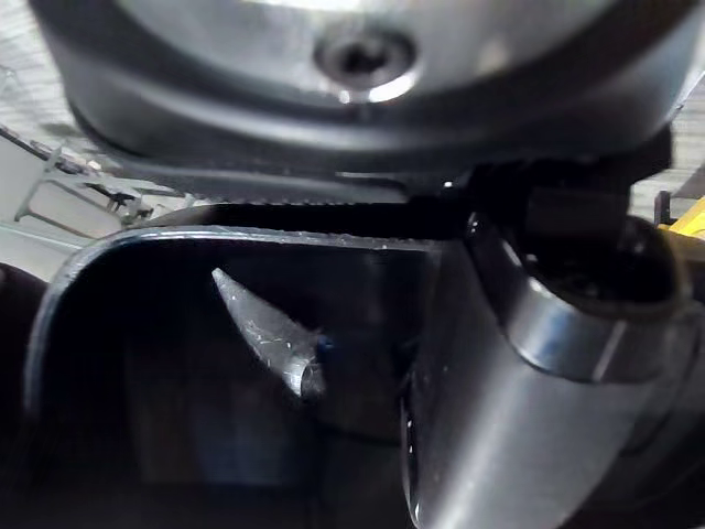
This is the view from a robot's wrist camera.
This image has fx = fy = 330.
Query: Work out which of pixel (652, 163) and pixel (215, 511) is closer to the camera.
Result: Pixel (652, 163).
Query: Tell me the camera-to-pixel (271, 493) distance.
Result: 4.9 inches.
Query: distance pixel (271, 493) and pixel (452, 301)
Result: 4.4 inches.
